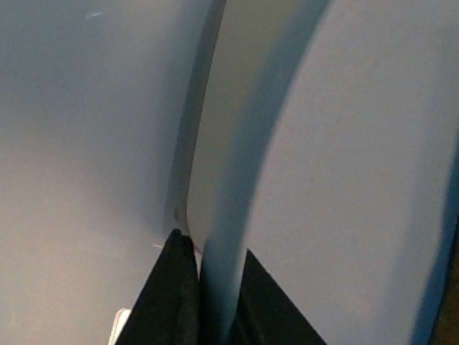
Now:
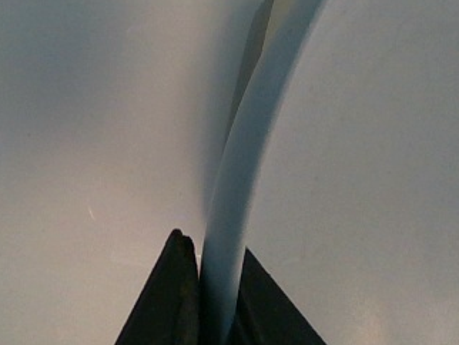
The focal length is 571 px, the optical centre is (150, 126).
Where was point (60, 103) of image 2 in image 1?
[20, 90]
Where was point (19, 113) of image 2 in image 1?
out of view
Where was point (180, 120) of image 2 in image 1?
[143, 108]
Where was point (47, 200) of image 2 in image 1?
[7, 188]
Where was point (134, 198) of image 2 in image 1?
[96, 187]
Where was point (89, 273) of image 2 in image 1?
[49, 261]
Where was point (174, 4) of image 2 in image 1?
out of view
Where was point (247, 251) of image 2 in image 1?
on the gripper
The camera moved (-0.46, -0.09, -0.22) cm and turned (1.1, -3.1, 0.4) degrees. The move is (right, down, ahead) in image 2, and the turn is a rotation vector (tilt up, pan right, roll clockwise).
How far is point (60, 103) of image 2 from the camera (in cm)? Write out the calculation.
In image 1: (20, 90)
Lens distortion: small
Corrected for the turn = (20, 90) rotated by (-1.1, 3.1, -0.4) degrees = (52, 102)
Shift in x = 52 - 60 = -8 px, too small to triangulate
Depth by eye: about 37.2 cm
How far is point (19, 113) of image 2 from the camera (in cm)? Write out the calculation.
In image 1: out of view, so can't triangulate
Depth by eye: about 35.4 cm
